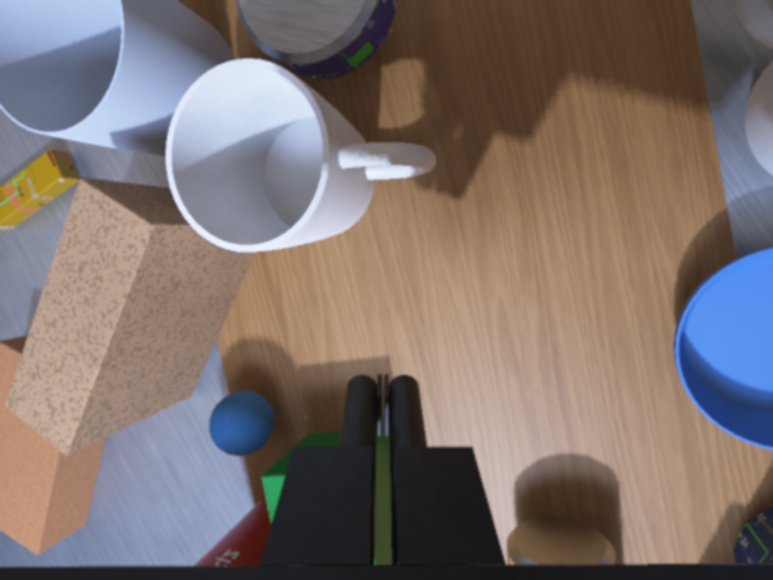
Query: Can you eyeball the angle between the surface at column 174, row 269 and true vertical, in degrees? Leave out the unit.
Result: 0
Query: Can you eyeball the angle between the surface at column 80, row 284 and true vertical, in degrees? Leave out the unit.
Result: 90
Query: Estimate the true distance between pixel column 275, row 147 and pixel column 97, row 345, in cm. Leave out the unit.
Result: 14.6
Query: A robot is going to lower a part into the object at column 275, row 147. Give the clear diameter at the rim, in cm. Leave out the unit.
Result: 7.9
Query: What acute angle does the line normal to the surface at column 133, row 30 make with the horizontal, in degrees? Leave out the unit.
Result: 0
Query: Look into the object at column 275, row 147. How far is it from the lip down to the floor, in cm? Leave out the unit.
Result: 7.3
